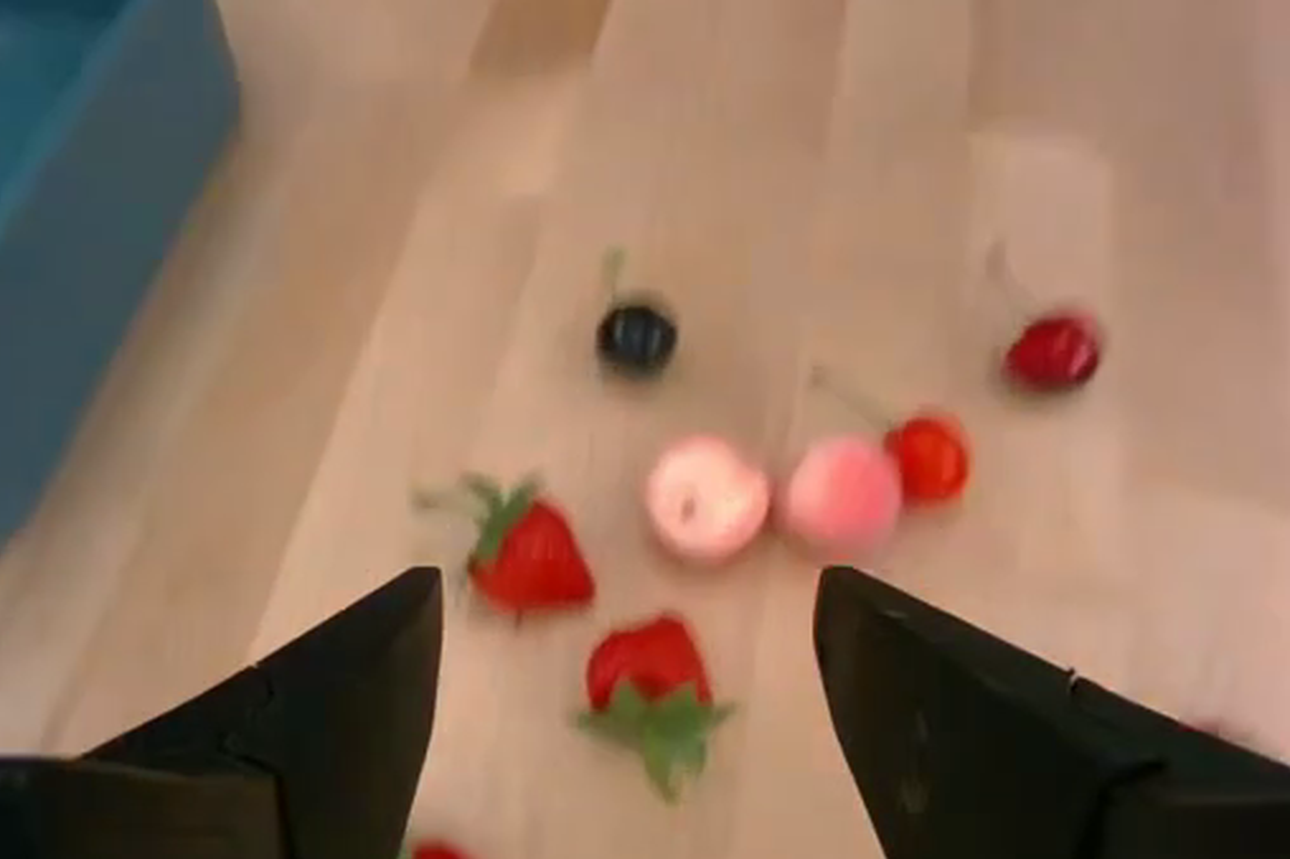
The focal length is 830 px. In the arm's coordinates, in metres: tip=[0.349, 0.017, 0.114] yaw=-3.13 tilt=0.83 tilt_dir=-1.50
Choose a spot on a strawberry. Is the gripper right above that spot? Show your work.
Strawberry: pixel (656, 712)
Going straight down, the gripper lands at: (605, 737)
Gap right in the picture ≈ 0.013 m
Gap up in the picture ≈ 0.004 m
Picture right, in the arm's axes = (cos(yaw), sin(yaw)) = (cos(-3.13), sin(-3.13)) = (-1.000, -0.012)
Picture up, in the arm's axes = (-sin(yaw), cos(yaw)) = (0.012, -1.000)
Move = gap right · picture right + gap up · picture up = 0.013 · (-1.000, -0.012) + 0.004 · (0.012, -1.000) = (-0.013, -0.004) m
Goal = tip + move = (0.349, 0.017) + (-0.013, -0.004) = (0.336, 0.013) m
Distance to move = √((-0.013)² + (-0.004)²) = 0.014 m
Lined up (within 0.02 m)? 0.014 < 0.02, so yes
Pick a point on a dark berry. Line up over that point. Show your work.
Dark berry: pixel (638, 329)
Going straight down, the gripper lands at: (605, 737)
Gap right in the picture ≈ 0.015 m
Gap up in the picture ≈ 0.117 m
Picture right, in the arm's axes = (cos(yaw), sin(yaw)) = (cos(-3.13), sin(-3.13)) = (-1.000, -0.012)
Picture up, in the arm's axes = (-sin(yaw), cos(yaw)) = (0.012, -1.000)
Move = gap right · picture right + gap up · picture up = 0.015 · (-1.000, -0.012) + 0.117 · (0.012, -1.000) = (-0.014, -0.117) m
Goal = tip + move = (0.349, 0.017) + (-0.014, -0.117) = (0.335, -0.100) m
Distance to move = √((-0.014)² + (-0.117)²) = 0.118 m
Lined up before moving (within 0.02 m)? 0.118 ≥ 0.02, so no
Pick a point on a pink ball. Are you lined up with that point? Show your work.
Pink ball: pixel (841, 499)
Going straight down, the gripper lands at: (605, 737)
Gap right in the picture ≈ 0.064 m
Gap up in the picture ≈ 0.056 m
Picture right, in the arm's axes = (cos(yaw), sin(yaw)) = (cos(-3.13), sin(-3.13)) = (-1.000, -0.012)
Picture up, in the arm's axes = (-sin(yaw), cos(yaw)) = (0.012, -1.000)
Move = gap right · picture right + gap up · picture up = 0.064 · (-1.000, -0.012) + 0.056 · (0.012, -1.000) = (-0.063, -0.057) m
Goal = tip + move = (0.349, 0.017) + (-0.063, -0.057) = (0.286, -0.040) m
Distance to move = √((-0.063)² + (-0.057)²) = 0.085 m
Lined up (within 0.02 m)? 0.085 ≥ 0.02, so no
